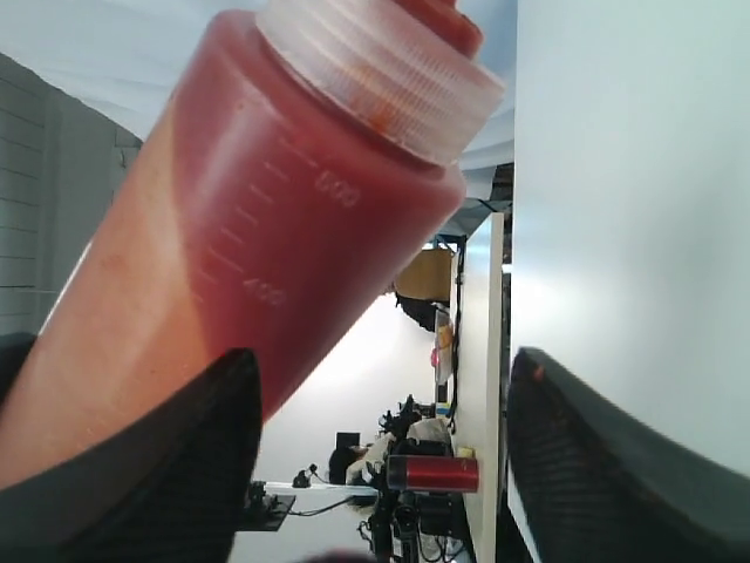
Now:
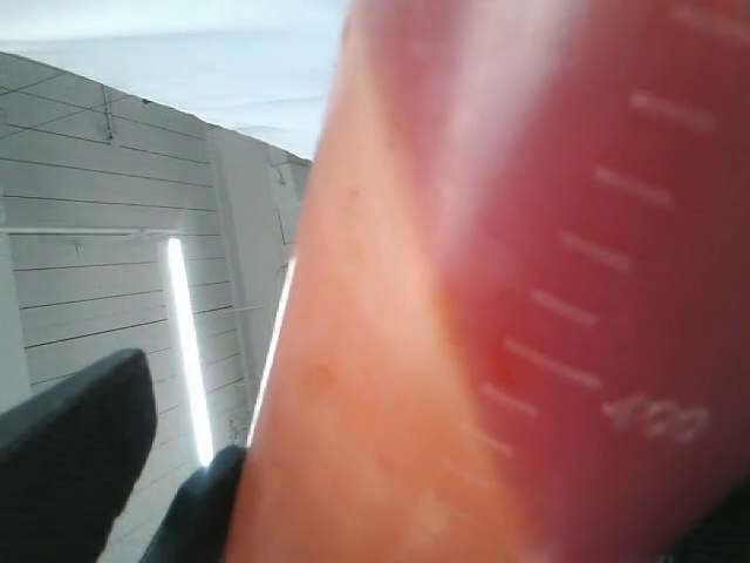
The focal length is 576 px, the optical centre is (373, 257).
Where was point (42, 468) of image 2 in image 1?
on the gripper
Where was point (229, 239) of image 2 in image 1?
[47, 213]
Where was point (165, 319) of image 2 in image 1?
out of view
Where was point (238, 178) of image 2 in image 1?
[74, 150]
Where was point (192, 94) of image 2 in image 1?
[35, 48]
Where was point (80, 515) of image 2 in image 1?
on the gripper
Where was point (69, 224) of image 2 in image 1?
out of view
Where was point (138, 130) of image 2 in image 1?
out of view
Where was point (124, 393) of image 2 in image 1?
on the gripper
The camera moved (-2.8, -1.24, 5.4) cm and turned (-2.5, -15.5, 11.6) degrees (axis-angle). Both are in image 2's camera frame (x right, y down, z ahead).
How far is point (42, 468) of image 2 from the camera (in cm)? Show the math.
Same point in image 1: it moves with the camera, so can't triangulate
Depth ≈ 8.6 cm
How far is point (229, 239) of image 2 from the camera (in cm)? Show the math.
Same point in image 1: (47, 213)
Lens distortion: small
Without the rotation = (47, 213) rotated by (2.5, 15.5, -11.6) degrees = (224, 239)
Parallax in x = 224 − 229 = -5 px, too small to triangulate
Depth ≈ 472.0 cm
